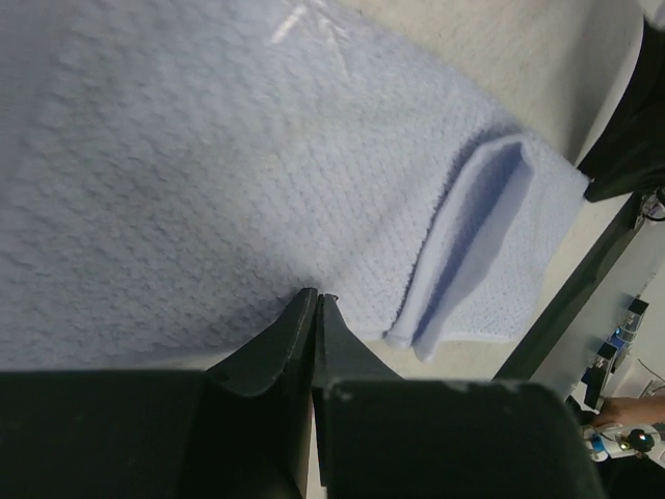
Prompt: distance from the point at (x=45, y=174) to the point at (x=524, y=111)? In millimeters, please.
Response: 209 millimeters.

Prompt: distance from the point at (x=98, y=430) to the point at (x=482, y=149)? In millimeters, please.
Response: 180 millimeters.

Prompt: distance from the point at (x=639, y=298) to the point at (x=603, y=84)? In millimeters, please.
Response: 857 millimeters.

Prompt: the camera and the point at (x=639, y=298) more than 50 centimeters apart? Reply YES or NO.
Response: YES.

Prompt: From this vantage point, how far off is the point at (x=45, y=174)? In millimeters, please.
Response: 86 millimeters.

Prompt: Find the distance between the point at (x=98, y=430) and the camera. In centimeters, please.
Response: 3.1 centimeters.

